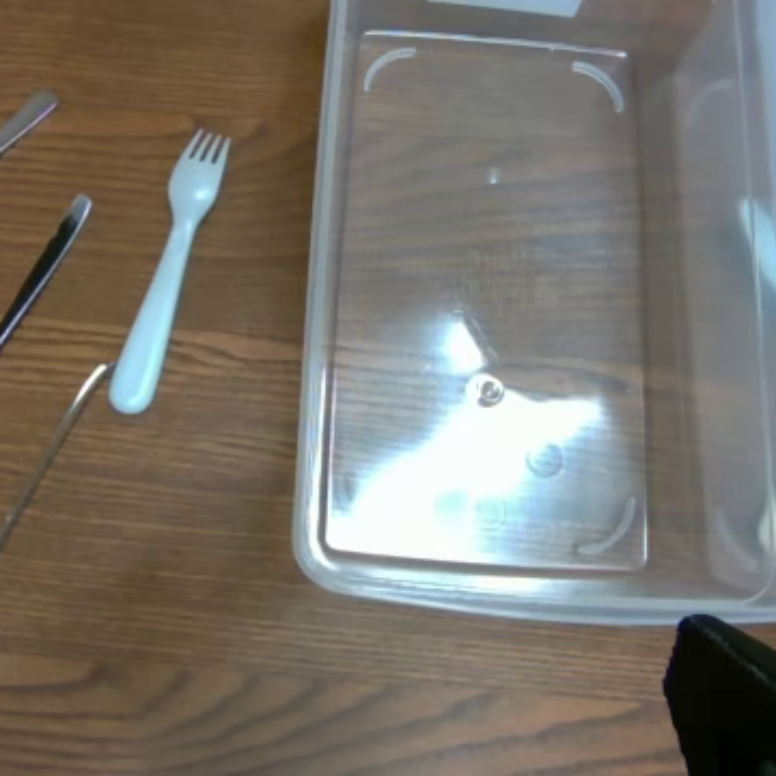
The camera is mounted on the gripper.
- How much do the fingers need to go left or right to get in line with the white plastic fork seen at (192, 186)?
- Looks like 74mm left.
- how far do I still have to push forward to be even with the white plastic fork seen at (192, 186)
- About 307mm along the axis.
